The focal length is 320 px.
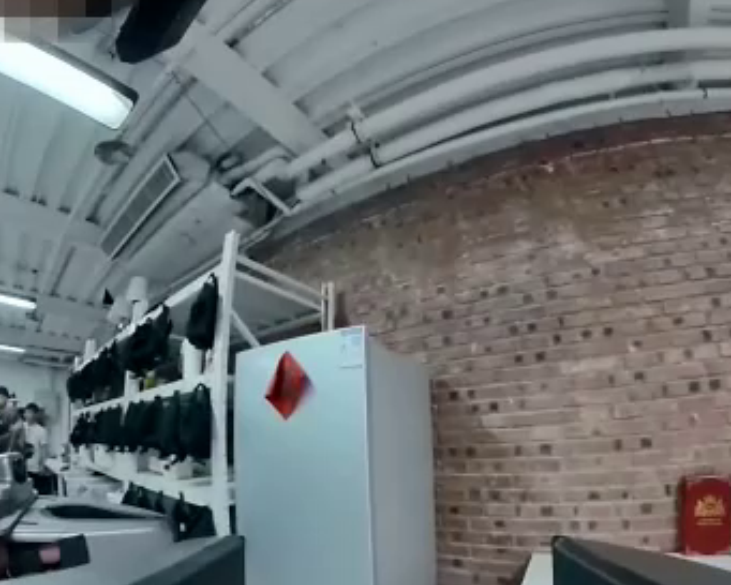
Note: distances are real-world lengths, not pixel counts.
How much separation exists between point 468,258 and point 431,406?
26.14 inches

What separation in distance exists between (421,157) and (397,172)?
9.81 inches

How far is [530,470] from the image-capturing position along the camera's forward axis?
971mm

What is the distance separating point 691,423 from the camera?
734mm

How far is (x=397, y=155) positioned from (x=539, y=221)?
0.698m

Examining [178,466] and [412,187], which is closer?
[178,466]

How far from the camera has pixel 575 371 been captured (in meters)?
1.020

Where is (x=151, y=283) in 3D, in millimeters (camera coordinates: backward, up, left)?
(-2647, 151, 1848)

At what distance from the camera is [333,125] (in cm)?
182.8

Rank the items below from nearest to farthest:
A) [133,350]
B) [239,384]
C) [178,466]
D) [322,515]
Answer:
1. [322,515]
2. [239,384]
3. [178,466]
4. [133,350]

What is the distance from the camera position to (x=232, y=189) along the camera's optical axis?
184.3cm

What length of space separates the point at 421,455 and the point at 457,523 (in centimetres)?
37.4

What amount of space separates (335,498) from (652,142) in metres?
1.859

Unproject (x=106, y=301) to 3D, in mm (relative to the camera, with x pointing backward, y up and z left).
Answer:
(-2328, 40, 2082)

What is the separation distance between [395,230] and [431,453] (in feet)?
3.564

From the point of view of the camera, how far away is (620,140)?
1.219 metres

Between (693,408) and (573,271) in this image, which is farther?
(573,271)

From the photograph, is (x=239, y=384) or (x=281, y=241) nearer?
(x=239, y=384)

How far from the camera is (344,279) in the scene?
1.753 m

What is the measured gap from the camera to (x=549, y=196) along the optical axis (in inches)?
51.51

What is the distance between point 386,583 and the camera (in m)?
0.636

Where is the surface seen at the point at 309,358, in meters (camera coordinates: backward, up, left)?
(-0.895, -0.181, 0.158)

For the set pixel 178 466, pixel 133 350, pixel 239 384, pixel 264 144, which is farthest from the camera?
pixel 264 144
